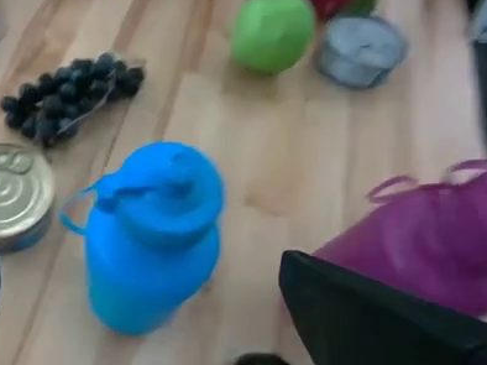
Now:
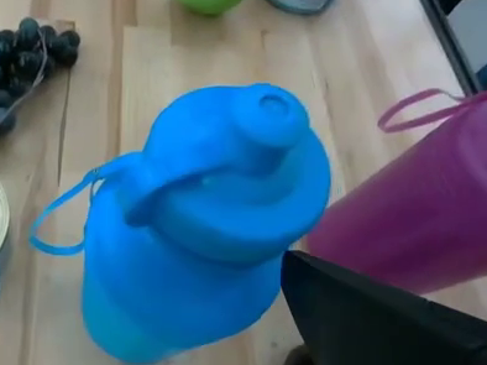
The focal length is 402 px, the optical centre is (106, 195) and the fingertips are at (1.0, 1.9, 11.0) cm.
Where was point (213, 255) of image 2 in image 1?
[149, 241]
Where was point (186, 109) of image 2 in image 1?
[144, 153]
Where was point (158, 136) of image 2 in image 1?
[126, 166]
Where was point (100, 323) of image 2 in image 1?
[97, 291]
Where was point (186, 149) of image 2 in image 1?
[136, 176]
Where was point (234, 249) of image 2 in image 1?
[159, 238]
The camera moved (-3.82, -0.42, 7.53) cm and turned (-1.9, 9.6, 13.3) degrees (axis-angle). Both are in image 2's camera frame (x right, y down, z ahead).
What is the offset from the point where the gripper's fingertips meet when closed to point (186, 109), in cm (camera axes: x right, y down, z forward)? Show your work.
In image 1: (144, 153)
Lens distortion: small
With the camera's turn undone = (144, 153) rotated by (1.9, -9.6, -13.3) degrees = (65, 140)
Shift in x = 65 − 186 = -121 px
Pixels from centre = 65 − 106 = -41 px
Depth = (focal length × move right − pixels from centre × move ahead) ÷ shift = (402 × (-3.82) − (-41) × 7.53) ÷ (-121) = (-1535.64 − (-308.73)) ÷ (-121) = -1226.91 ÷ (-121) = 10.1 cm
Right of the camera = (x − centre x) × depth ÷ focal length = (186 − 106) × 10.1 ÷ 402 = 2.0 cm
Down from the camera = (y − centre y) × depth ÷ focal length = (109 − 195) × 10.1 ÷ 402 = -2.2 cm
From the fingertips = (right, down, depth) − fingertips = (2.0, -2.2, 10.1) − (1.0, 1.9, 11.0) = (1.0, -4.1, -0.9) cm
Between the fingers? no
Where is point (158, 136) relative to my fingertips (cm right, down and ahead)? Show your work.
In image 1: (126, 166)
Lens distortion: small
With the camera's turn undone = (126, 166) rotated by (1.9, -9.6, -13.3) degrees = (50, 156)
Shift in x = 50 − 158 = -108 px
Pixels from centre = 50 − 106 = -56 px
Depth = (focal length × move right − pixels from centre × move ahead) ÷ shift = (402 × (-3.82) − (-56) × 7.53) ÷ (-108) = (-1535.64 − (-421.68)) ÷ (-108) = -1113.96 ÷ (-108) = 10.3 cm
Right of the camera = (x − centre x) × depth ÷ focal length = (158 − 106) × 10.3 ÷ 402 = 1.3 cm
Down from the camera = (y − centre y) × depth ÷ focal length = (136 − 195) × 10.3 ÷ 402 = -1.5 cm
From the fingertips = (right, down, depth) − fingertips = (1.3, -1.5, 10.3) − (1.0, 1.9, 11.0) = (0.3, -3.4, -0.7) cm
Between the fingers? no
